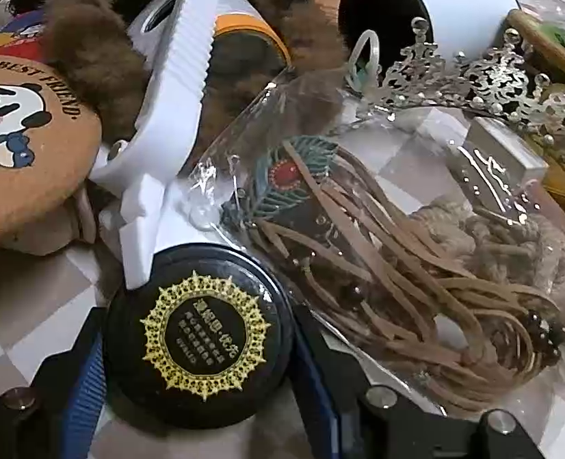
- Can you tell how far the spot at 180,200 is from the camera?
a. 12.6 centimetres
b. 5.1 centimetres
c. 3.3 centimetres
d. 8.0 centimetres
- a
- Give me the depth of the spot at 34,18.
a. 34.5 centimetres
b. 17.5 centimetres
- b
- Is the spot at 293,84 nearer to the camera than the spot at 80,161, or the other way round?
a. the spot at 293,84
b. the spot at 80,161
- b
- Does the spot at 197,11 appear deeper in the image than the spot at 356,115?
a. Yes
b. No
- b
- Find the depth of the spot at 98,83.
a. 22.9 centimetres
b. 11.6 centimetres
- b
